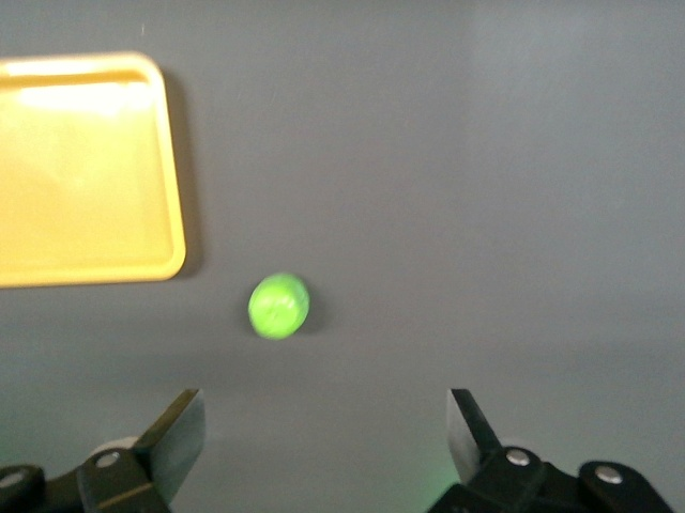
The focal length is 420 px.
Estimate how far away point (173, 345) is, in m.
0.574
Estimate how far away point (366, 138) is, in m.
0.514
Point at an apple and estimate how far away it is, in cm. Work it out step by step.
Pixel: (279, 307)
Opposite edges: (255, 330), (302, 282)
Span in pixels = sqrt((302 - 255)^2 + (330 - 282)^2) = 67 px
Actual span: about 8.4 cm
Distance from the camera = focal length * actual span / span in pixels = 420 * 8.4 / 67 = 52.7 cm
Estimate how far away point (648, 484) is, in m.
0.094
